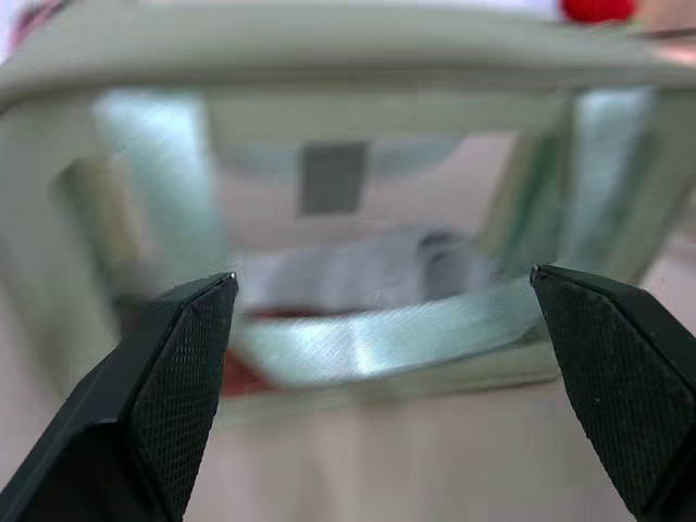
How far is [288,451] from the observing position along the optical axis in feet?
0.591

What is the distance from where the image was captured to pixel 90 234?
12.8cm

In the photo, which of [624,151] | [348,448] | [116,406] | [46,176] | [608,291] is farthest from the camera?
[348,448]

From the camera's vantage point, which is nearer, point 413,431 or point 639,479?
point 639,479

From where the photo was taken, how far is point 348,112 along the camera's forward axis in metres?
0.117

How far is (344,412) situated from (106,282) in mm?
114

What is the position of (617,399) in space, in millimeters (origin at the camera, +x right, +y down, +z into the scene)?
(45, 23, 71)

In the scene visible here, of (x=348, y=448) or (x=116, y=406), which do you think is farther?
(x=348, y=448)

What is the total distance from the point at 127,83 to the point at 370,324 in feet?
0.364

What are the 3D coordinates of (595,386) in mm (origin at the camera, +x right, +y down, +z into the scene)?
(44, 23, 77)

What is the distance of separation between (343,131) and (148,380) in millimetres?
84

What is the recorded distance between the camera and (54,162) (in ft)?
0.354

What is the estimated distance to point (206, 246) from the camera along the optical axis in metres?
0.122

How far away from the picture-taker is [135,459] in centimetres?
5.8

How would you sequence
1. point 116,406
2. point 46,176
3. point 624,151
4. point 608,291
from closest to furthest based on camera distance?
point 116,406 → point 608,291 → point 46,176 → point 624,151

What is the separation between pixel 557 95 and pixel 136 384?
13.8 centimetres

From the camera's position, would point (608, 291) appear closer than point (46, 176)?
Yes

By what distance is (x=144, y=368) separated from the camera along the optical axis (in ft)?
0.204

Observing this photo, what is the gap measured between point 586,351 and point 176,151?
0.333 ft

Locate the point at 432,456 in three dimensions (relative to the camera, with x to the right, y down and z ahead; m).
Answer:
(0.035, 0.083, 0.182)

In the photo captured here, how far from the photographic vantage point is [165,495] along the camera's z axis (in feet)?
0.208

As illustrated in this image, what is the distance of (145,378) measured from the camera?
0.061 metres
